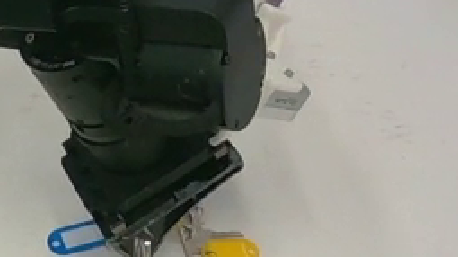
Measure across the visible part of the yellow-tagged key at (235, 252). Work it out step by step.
Physical size: about 4.7 cm
Edges: (202, 252), (259, 252)
Size in pixels = 259 - 202 = 57 px
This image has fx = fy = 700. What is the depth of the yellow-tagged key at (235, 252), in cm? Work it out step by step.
Depth = focal length * physical size / size in pixels = 700 * 4.7 / 57 = 57.7 cm
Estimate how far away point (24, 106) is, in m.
0.598
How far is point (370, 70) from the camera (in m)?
0.728
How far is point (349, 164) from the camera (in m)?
0.637
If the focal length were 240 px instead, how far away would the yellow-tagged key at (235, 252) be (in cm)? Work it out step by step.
Depth = focal length * physical size / size in pixels = 240 * 4.7 / 57 = 19.8 cm
